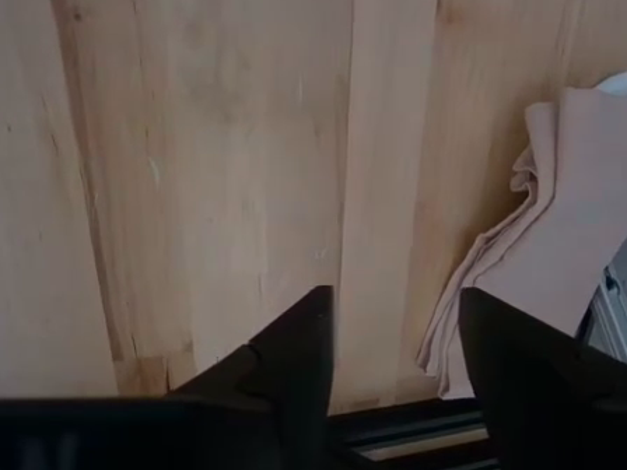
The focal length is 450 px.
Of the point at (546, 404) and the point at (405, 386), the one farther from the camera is the point at (405, 386).
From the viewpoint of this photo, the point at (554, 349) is 6.9 cm away.
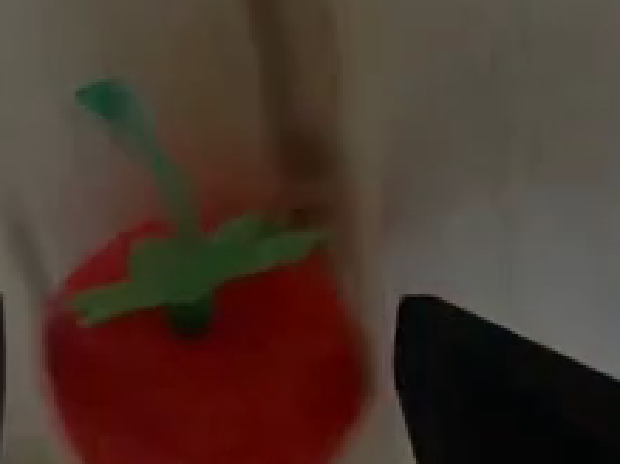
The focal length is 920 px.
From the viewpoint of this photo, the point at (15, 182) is 12.1 cm away.
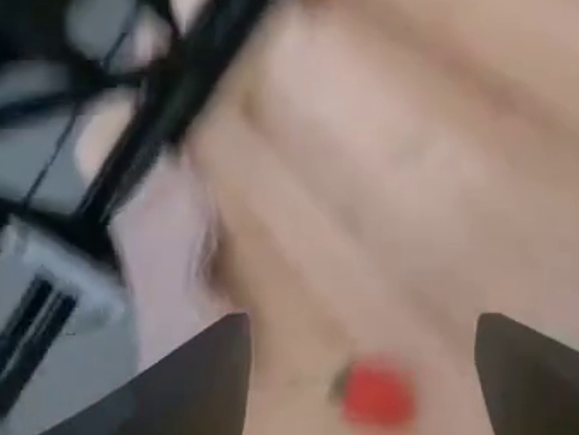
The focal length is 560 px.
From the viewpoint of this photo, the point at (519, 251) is 30.9 cm away.
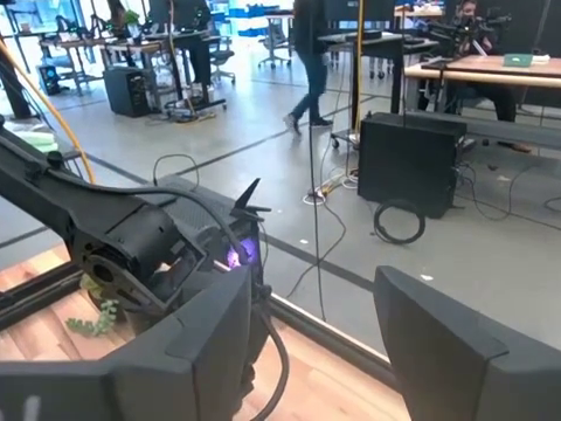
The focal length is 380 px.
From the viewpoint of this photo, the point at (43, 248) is 235.1 cm away.
